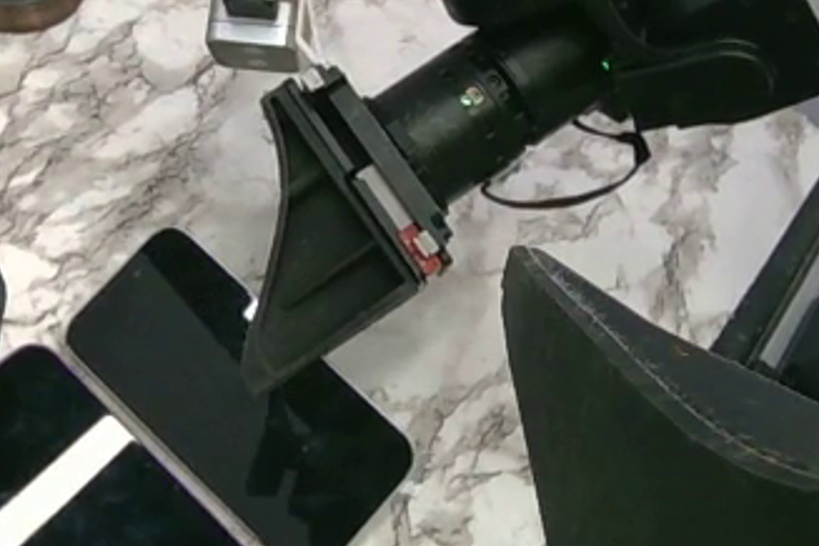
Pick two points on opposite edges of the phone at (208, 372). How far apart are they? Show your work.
Actual span: about 15.0 cm
Edges: (112, 281), (367, 522)
Span in pixels = sqrt((367 - 112)^2 + (522 - 281)^2) = 351 px
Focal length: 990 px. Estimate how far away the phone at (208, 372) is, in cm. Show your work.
Distance from the camera = focal length * actual span / span in pixels = 990 * 15.0 / 351 = 42.3 cm
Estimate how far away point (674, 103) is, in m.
0.376
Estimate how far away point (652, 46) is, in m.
0.374
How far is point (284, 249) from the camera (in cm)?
40.2
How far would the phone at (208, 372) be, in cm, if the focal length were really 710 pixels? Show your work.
Distance from the camera = focal length * actual span / span in pixels = 710 * 15.0 / 351 = 30.3 cm
